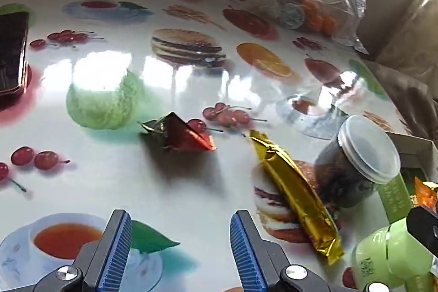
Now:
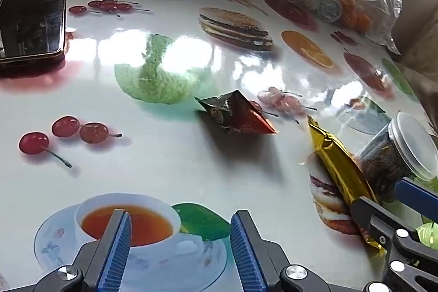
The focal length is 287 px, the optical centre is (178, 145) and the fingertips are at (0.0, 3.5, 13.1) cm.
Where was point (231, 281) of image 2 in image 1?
[166, 290]
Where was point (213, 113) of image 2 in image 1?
[153, 135]
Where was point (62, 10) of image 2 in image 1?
[22, 46]
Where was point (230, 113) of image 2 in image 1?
[165, 134]
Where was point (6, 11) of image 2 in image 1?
out of view
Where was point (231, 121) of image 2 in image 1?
[169, 142]
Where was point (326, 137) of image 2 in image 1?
[269, 149]
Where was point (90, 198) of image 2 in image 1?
[41, 218]
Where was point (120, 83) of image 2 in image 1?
[71, 113]
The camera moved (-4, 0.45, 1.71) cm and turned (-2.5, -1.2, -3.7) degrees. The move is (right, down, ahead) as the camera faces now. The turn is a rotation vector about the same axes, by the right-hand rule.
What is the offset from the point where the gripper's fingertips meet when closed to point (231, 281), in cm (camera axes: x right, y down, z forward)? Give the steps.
Same point in image 1: (166, 290)
Lens distortion: too large to triangulate
Estimated depth ≈ 15.2 cm
Right of the camera ≈ 3.1 cm
Down from the camera ≈ 7.9 cm
Offset = (right, down, depth) - fingertips = (3.1, 7.9, 15.2) - (0.0, 3.5, 13.1) = (3.1, 4.4, 2.1) cm
Is that point where the fingertips would close? no
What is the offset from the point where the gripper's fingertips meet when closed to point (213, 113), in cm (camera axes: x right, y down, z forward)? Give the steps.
Same point in image 1: (153, 135)
Lens distortion: small
Corrected for the turn = (153, 135) rotated by (2.5, 1.2, 3.7) degrees = (160, 121)
Parallax in x = 160 - 213 = -53 px
Pixels from centre = 160 - 178 = -18 px
Depth = (focal length · move right - pixels from centre · move ahead) / parallax = (287 · (-4) - (-18) · 1.71) / (-53) = (-1148 - (-30.78)) / (-53) = -1117.22 / (-53) = 21.1 cm
Right of the camera = (x - centre x) · depth / focal length = (213 - 178) · 21.1 / 287 = 2.6 cm
Down from the camera = (y - centre y) · depth / focal length = (113 - 145) · 21.1 / 287 = -2.4 cm
Offset = (right, down, depth) - fingertips = (2.6, -2.4, 21.1) - (0.0, 3.5, 13.1) = (2.6, -5.9, 8.0) cm
Is that point where the fingertips would close? no
